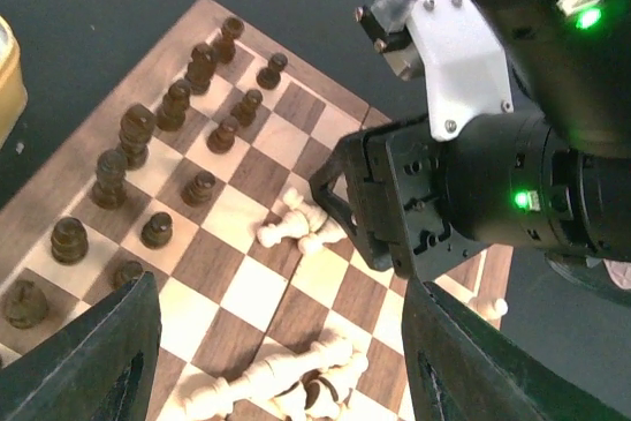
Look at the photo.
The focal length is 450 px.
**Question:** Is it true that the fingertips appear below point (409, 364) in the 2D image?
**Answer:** No.

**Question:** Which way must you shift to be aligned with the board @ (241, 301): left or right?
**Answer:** Left for the board.

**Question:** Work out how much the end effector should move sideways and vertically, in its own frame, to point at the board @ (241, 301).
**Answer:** It's 23 millimetres left and 105 millimetres down in the gripper's frame.

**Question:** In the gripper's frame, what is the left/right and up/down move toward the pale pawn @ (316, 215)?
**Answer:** Move 18 millimetres right and 78 millimetres down.

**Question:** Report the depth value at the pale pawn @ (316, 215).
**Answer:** It's 265 millimetres away.

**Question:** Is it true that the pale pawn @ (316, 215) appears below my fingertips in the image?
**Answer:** No.

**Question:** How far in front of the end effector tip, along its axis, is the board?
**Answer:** The board: 108 millimetres.

